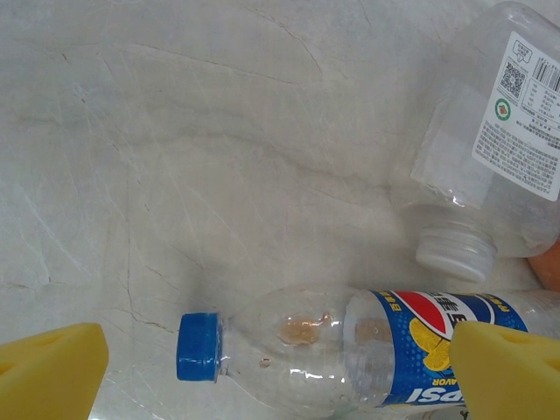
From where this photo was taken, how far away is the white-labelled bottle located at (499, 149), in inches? ~7.4 inches
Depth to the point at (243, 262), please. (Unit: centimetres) ~20.3 centimetres
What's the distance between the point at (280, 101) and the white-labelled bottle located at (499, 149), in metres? ~0.130 metres
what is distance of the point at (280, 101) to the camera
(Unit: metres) ~0.220 metres
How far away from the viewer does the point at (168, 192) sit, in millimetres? ~199 millimetres
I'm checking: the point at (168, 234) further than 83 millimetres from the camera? Yes
